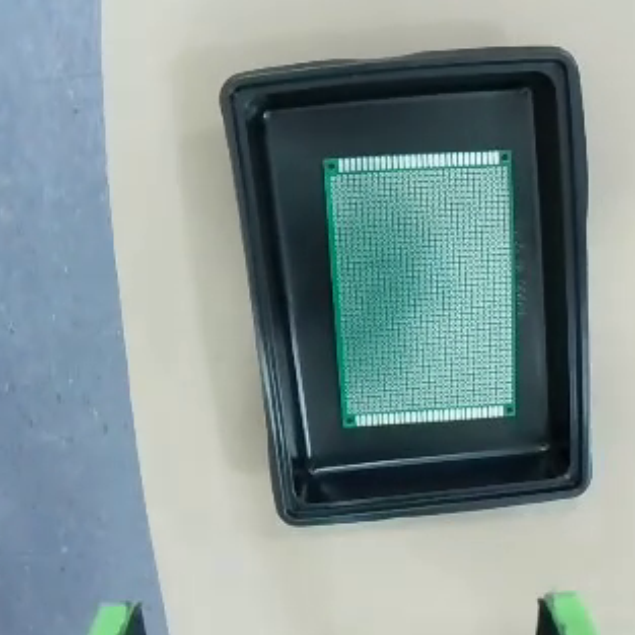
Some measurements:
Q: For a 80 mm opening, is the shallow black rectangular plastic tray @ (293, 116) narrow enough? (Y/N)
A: N.
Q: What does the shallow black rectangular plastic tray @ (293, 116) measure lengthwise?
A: 18.9 cm.
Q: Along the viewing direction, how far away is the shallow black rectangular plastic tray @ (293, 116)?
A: 29.1 cm.
